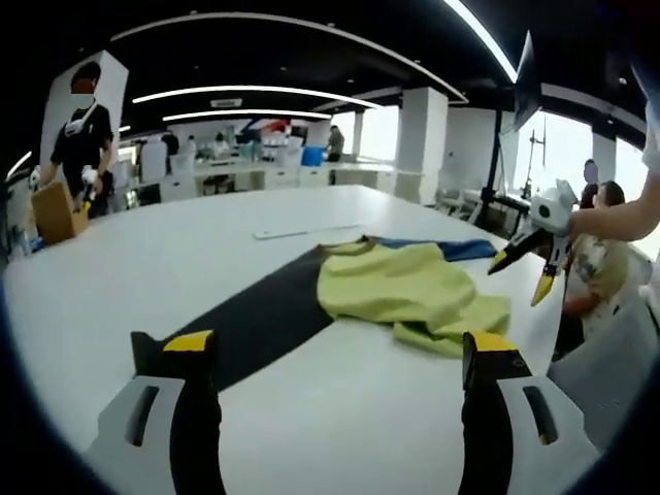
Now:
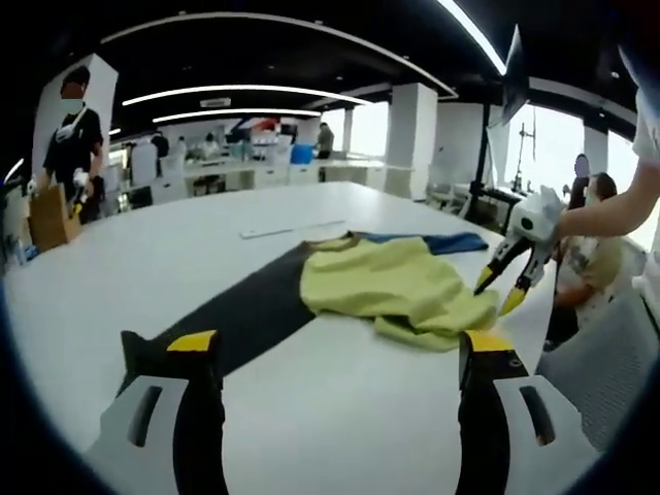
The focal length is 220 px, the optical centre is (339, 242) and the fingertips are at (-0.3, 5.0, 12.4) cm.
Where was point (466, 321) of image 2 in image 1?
[481, 328]
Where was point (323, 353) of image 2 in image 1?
[342, 358]
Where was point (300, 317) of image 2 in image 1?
[318, 320]
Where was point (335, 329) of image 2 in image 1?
[353, 334]
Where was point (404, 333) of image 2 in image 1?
[422, 339]
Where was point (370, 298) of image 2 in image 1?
[388, 304]
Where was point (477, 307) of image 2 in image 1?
[492, 315]
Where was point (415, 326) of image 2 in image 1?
[433, 332]
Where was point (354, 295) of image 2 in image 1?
[372, 300]
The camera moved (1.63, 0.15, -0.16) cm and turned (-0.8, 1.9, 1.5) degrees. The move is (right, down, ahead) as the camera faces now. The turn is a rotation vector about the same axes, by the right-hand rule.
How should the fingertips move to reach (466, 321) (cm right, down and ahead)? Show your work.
In image 1: (481, 328)
Lens distortion: too large to triangulate
Estimated depth ≈ 23.6 cm
Right of the camera ≈ 16.4 cm
Down from the camera ≈ 10.2 cm
Offset = (right, down, depth) - fingertips = (16.4, 10.2, 23.6) - (-0.3, 5.0, 12.4) = (16.7, 5.2, 11.2) cm
Would the fingertips close on that exact spot? no
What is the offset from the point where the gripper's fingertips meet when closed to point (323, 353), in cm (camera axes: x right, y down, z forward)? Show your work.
In image 1: (342, 358)
Lens distortion: too large to triangulate
Estimated depth ≈ 21.8 cm
Right of the camera ≈ -1.8 cm
Down from the camera ≈ 12.1 cm
Offset = (right, down, depth) - fingertips = (-1.8, 12.1, 21.8) - (-0.3, 5.0, 12.4) = (-1.5, 7.1, 9.4) cm
Would the fingertips close on that exact spot? no
